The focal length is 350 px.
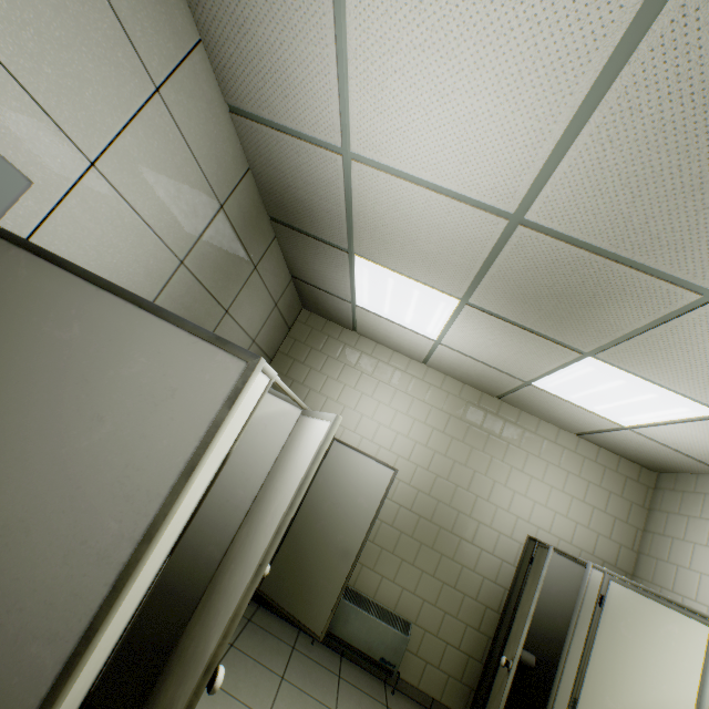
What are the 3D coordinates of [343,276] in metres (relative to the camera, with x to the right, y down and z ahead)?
(-0.10, -0.75, 3.42)

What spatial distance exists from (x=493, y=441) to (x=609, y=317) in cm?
251

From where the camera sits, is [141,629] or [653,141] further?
[141,629]

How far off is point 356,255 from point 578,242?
1.65m

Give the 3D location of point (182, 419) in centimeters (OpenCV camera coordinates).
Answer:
(-51, 19, 106)

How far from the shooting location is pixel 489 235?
6.73 feet

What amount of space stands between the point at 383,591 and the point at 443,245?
368 cm

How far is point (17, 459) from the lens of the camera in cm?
103

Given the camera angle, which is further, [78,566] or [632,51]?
[632,51]

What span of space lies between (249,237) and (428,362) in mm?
2606

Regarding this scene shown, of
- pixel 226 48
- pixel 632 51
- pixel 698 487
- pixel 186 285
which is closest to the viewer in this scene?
pixel 632 51

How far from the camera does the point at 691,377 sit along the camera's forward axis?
2.34 m

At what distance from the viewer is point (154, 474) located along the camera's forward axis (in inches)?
39.9

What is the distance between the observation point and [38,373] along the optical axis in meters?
1.11

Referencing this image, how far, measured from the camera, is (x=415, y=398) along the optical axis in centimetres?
451

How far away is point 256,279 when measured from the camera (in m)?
3.37

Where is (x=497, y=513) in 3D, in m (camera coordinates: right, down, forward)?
(1.66, 1.84, 4.11)

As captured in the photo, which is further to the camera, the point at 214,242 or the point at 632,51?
the point at 214,242

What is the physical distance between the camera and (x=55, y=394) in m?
1.09

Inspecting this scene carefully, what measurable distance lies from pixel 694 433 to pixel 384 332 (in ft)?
9.66

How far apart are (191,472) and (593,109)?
5.99ft

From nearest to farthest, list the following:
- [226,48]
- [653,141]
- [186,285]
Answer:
[653,141] → [226,48] → [186,285]

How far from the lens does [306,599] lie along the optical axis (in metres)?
3.59
